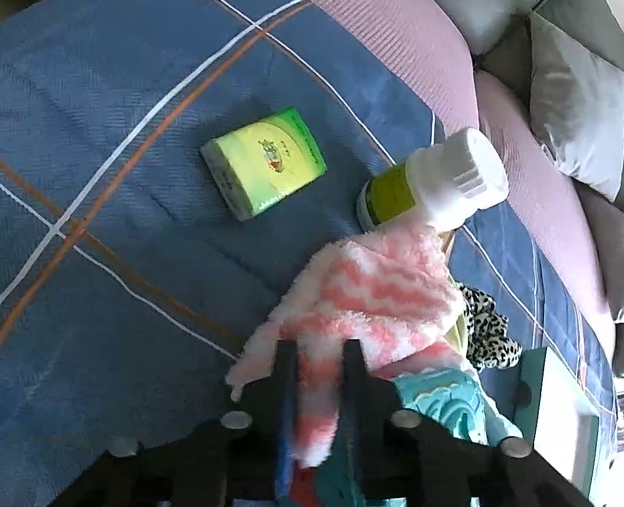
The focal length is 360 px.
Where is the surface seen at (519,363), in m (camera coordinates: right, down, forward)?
(0.221, 0.117, 0.329)

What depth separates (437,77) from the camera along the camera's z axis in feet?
1.55

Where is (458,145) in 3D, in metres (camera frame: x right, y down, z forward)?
(0.086, -0.064, 0.194)

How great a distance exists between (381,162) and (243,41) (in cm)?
14.5

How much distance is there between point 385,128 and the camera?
1.004ft

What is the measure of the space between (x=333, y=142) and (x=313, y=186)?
0.05m

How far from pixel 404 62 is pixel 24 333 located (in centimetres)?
48.1

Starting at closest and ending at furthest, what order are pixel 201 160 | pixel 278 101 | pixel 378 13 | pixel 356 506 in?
pixel 356 506 < pixel 201 160 < pixel 278 101 < pixel 378 13

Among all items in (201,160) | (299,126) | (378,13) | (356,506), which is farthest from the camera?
(378,13)

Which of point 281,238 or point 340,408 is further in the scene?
point 281,238

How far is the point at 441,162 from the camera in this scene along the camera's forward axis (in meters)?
0.20

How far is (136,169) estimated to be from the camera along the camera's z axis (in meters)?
0.16

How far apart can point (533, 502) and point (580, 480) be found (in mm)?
572

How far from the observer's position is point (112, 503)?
49 millimetres

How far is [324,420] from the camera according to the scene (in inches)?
4.16

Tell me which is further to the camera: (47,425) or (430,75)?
(430,75)

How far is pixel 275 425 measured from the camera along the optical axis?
78mm

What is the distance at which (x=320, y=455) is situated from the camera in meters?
0.10

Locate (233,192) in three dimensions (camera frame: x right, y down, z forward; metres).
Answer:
(-0.041, -0.032, 0.186)

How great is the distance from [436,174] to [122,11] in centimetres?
23.2

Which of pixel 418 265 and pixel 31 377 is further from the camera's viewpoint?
pixel 418 265

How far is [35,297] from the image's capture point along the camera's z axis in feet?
0.39

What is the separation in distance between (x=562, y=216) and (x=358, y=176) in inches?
23.39
